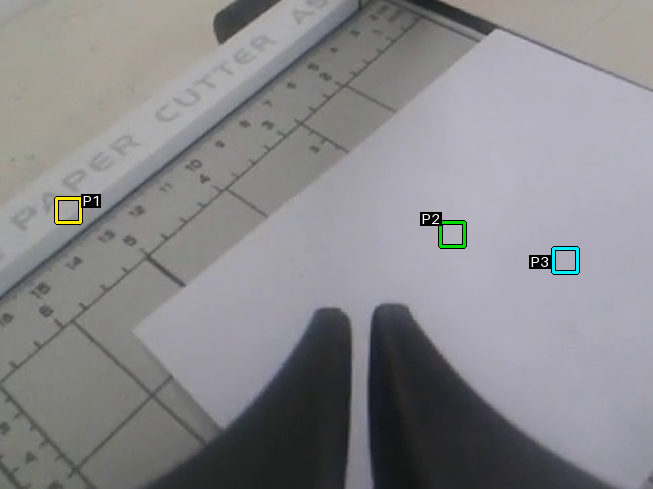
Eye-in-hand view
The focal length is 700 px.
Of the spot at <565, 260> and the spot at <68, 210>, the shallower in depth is the spot at <565, 260>.
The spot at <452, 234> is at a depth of 17 cm.
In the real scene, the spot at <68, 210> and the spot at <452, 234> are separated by 10 cm, point to point.
